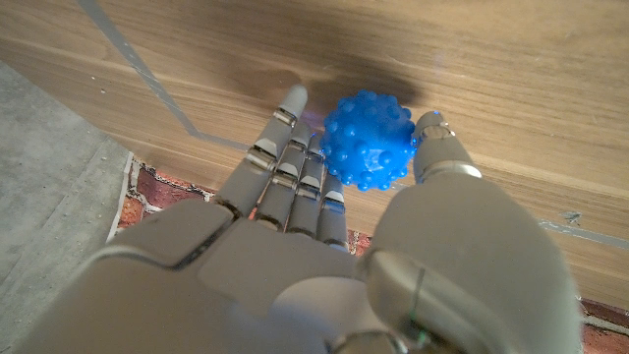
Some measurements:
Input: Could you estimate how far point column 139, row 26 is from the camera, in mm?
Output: 155 mm.
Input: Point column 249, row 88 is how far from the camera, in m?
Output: 0.181 m.
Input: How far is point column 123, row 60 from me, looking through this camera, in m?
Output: 0.194 m.
